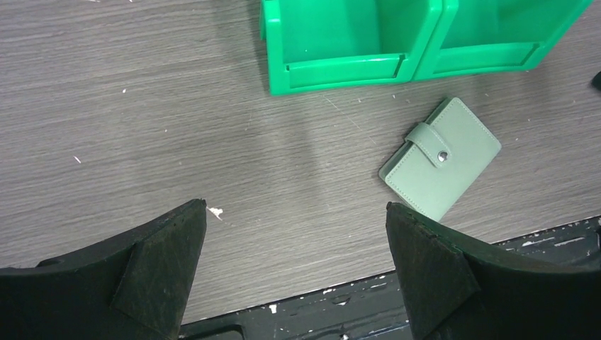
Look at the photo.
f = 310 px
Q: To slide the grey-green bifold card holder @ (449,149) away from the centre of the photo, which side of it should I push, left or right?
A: left
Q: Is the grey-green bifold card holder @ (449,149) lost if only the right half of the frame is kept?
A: no
